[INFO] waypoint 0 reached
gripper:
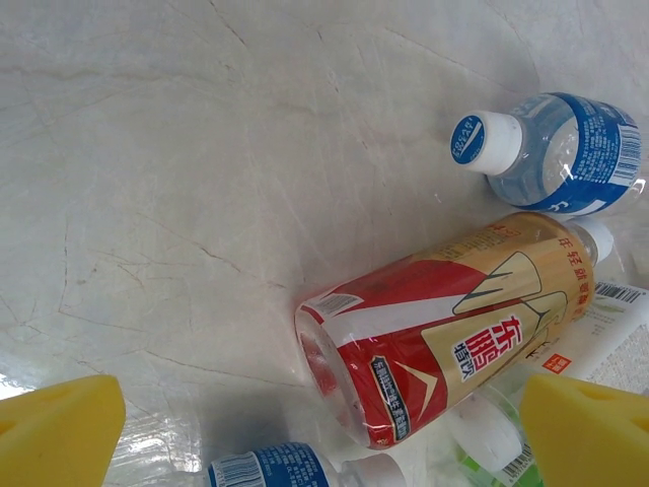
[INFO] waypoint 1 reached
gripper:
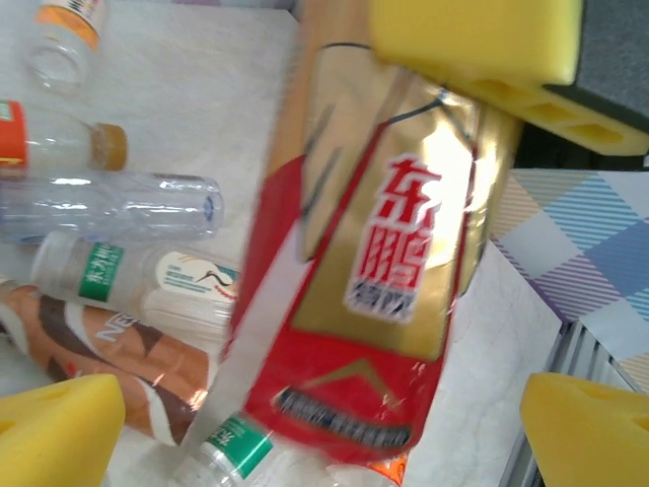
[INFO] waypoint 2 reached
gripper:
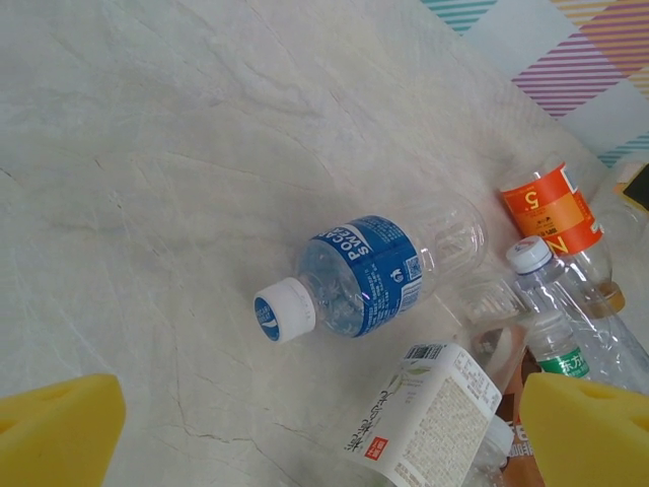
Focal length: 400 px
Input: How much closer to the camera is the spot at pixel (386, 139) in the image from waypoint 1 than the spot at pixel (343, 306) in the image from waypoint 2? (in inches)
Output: 4.9 inches
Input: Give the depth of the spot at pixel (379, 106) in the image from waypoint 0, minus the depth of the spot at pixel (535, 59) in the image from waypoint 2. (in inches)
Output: -9.9 inches
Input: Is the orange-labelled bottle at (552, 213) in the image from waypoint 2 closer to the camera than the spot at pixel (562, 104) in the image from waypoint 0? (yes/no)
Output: No
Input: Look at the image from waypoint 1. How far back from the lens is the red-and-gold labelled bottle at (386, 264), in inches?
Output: About 3.7 inches
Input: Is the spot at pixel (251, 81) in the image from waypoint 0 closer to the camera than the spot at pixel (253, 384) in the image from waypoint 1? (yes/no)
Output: No
